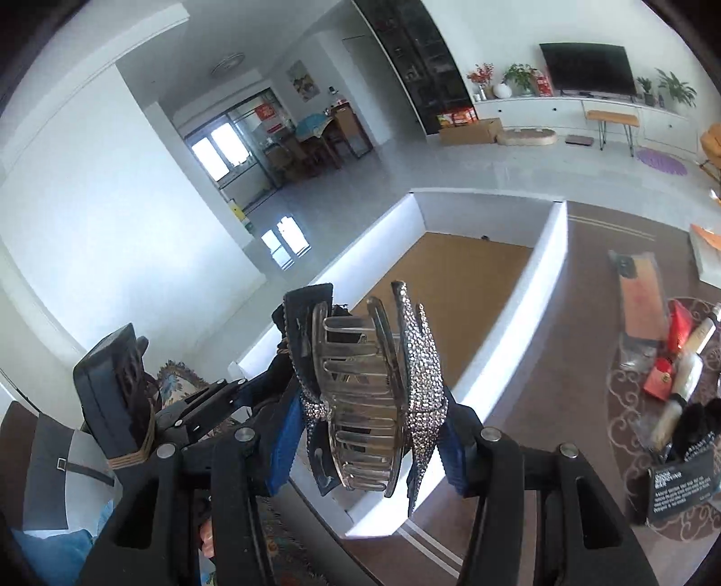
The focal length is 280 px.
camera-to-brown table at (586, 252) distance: 344 millimetres
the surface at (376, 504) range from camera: 177 millimetres
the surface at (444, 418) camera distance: 88 millimetres
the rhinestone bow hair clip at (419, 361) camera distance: 91 millimetres
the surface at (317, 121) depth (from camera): 3562 millimetres
